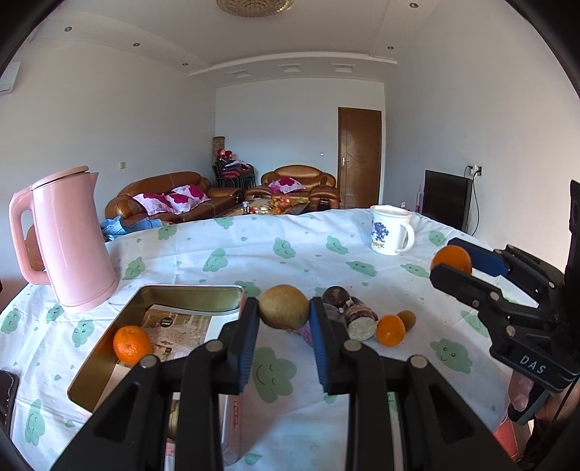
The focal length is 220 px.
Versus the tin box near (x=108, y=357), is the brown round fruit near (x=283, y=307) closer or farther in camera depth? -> closer
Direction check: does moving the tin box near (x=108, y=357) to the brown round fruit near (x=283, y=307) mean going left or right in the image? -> right
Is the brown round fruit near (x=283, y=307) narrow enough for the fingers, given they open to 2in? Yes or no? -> yes
